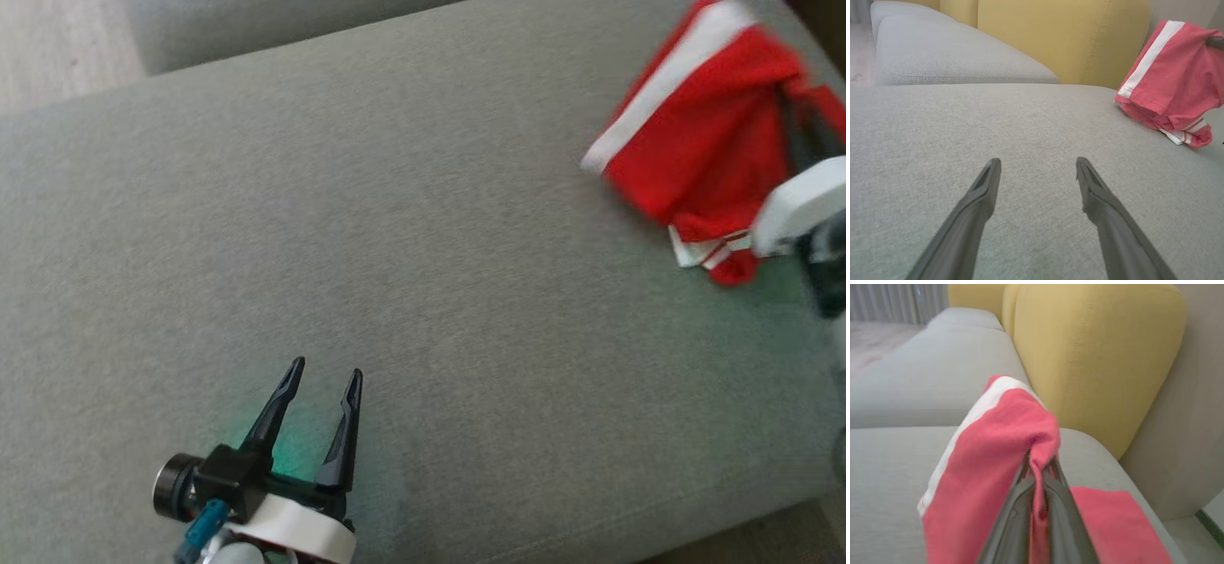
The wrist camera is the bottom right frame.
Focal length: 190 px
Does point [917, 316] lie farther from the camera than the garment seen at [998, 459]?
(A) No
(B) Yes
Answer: B
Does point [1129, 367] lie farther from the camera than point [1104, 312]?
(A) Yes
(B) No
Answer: A
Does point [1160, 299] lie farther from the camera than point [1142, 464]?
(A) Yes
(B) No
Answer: B
